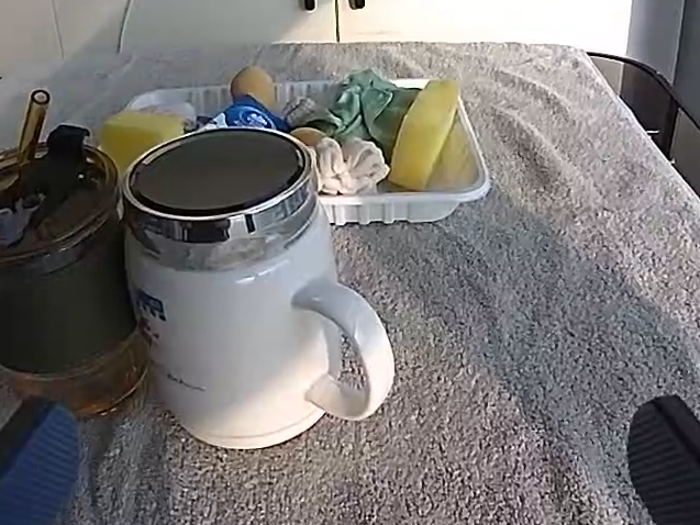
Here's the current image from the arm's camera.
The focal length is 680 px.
The side of the image the green cloth at (366, 97) must move toward to reach the white lidded mug at (237, 293) is the left.
In this photo, the way the white lidded mug at (237, 293) must go, left or right, to reach the white tray at (413, 201) is right.
In this shot, the vertical image direction of the white tray at (413, 201) with respect to the green cloth at (366, 97) is down.
